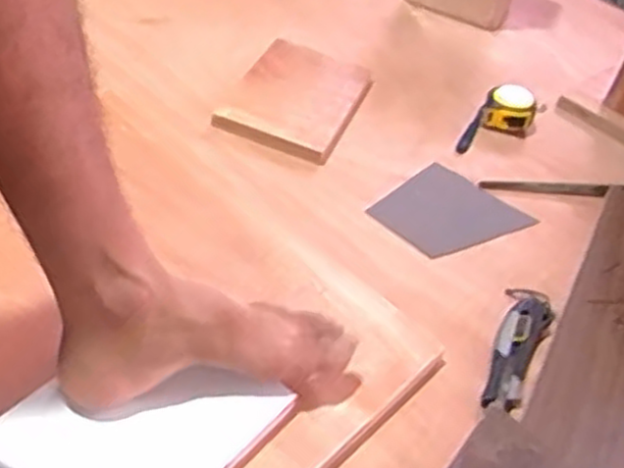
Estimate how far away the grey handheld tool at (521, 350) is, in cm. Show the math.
Opposite edges: (533, 290), (505, 412)
Physical size across the line of sight ≈ 11.5 cm
Size in the image = √((533 − 505)² + (412 − 290)²) = 125 px
Focal length ≈ 780 px
Distance from the camera = focal length × physical size ÷ size in the image = 780 × 11.5 ÷ 125 = 71.8 cm
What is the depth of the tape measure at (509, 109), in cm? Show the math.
Opposite edges: (486, 101), (537, 113)
Physical size across the line of sight ≈ 6.7 cm
Size in the image = √((537 − 486)² + (113 − 101)²) = 52 px
Distance from the camera = focal length × physical size ÷ size in the image = 780 × 6.7 ÷ 52 = 100.5 cm
